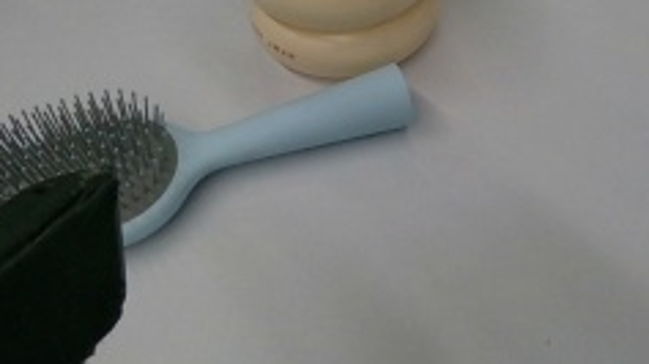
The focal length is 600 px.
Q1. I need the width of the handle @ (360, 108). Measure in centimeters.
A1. about 2.3 centimeters

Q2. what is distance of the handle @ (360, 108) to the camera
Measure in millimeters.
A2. about 274 millimeters

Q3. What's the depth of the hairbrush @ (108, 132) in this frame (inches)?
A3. about 10.9 inches

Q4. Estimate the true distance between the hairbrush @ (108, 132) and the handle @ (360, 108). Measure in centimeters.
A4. about 11.7 centimeters

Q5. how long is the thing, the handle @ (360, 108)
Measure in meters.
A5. about 0.098 meters

